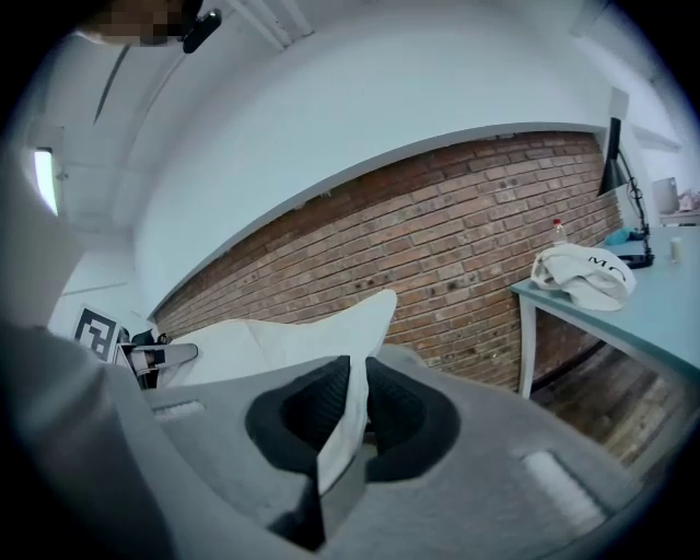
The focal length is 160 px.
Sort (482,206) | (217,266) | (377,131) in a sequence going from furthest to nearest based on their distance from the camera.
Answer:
(217,266)
(482,206)
(377,131)

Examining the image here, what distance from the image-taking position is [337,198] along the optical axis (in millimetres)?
725

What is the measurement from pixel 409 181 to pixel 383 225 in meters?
0.233

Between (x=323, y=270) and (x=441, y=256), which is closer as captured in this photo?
(x=441, y=256)

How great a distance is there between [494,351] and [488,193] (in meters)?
0.755

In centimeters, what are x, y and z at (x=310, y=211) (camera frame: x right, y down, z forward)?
(-21.2, -31.3, 76.6)

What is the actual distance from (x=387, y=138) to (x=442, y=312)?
0.753 m

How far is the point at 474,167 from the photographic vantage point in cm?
55.8

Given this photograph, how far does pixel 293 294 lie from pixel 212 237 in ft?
2.009

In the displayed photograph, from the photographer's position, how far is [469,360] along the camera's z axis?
0.663 m

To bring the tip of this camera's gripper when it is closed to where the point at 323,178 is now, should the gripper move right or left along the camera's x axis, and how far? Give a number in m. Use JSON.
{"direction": "left", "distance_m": 0.112}

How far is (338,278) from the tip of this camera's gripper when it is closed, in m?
0.669

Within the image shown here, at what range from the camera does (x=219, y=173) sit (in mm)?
728

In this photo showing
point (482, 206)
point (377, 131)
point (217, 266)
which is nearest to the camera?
point (377, 131)

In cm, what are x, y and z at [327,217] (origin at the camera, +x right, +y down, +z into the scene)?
(-12.1, -27.5, 74.8)

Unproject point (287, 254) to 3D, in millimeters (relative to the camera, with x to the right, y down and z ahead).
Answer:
(-347, -109, 824)

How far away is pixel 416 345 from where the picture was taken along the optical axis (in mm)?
719

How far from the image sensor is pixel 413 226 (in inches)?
26.11

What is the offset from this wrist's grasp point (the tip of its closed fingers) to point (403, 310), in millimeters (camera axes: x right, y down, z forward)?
(232, 105, 609)

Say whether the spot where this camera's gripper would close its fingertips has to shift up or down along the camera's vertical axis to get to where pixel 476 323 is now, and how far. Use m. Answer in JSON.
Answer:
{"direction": "down", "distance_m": 0.169}

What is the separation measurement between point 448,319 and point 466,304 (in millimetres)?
104

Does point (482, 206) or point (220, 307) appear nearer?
point (482, 206)

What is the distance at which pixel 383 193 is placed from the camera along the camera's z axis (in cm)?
67.4

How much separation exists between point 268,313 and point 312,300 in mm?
323

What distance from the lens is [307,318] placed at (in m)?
0.840

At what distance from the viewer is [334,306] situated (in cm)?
79.4

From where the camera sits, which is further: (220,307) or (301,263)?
(220,307)
